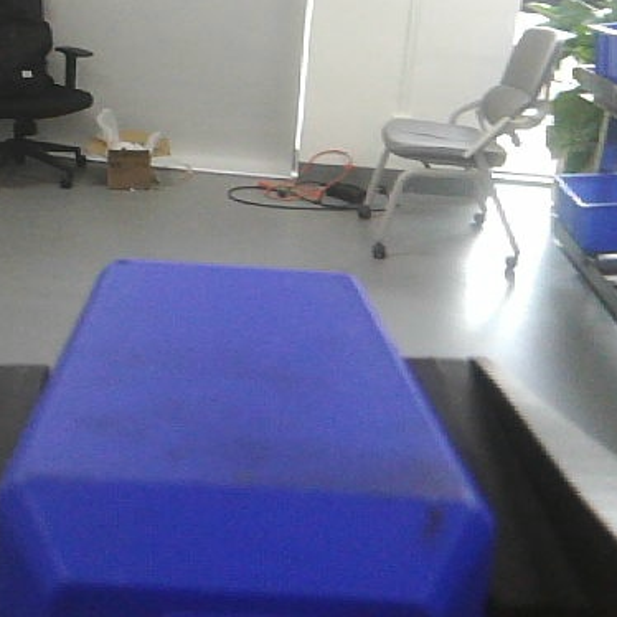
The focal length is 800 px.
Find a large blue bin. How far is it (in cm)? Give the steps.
Pixel: (233, 451)
Edges: (22, 438), (446, 438)
Apparent span = 446 - 22 = 424 px
Actual span ≈ 3.9 cm
Depth = focal length * actual span / apparent span = 800 * 3.9 / 424 = 7.4 cm
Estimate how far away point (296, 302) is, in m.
0.104
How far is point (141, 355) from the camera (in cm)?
8.9
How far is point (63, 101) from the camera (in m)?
3.466
